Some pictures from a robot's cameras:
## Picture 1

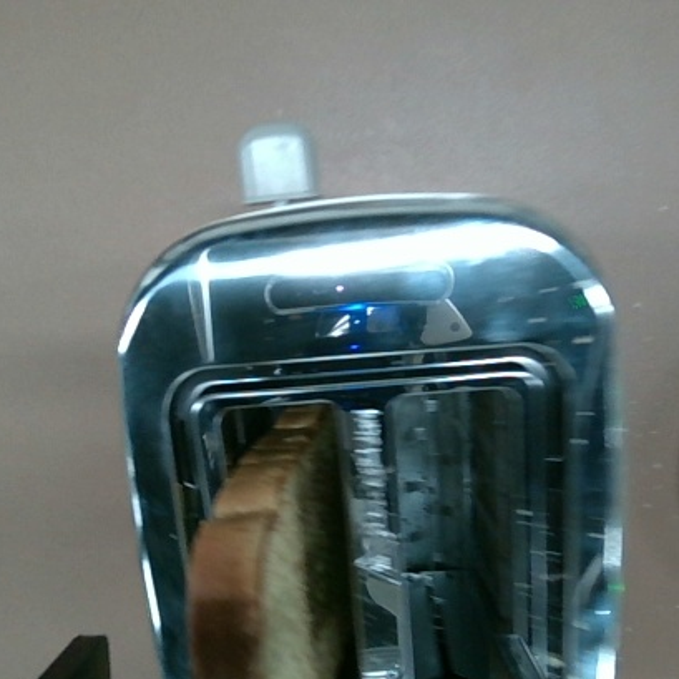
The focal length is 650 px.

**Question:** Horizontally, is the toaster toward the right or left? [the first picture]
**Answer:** right

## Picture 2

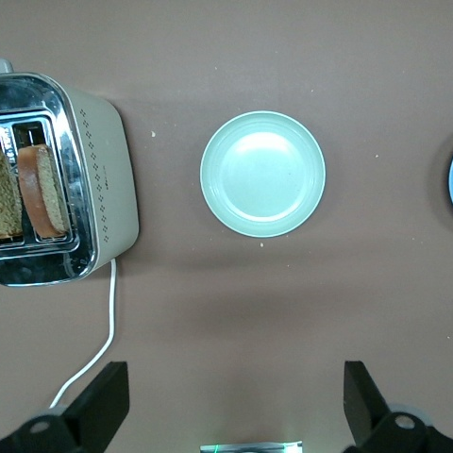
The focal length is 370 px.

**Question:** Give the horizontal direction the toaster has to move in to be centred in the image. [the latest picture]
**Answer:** right

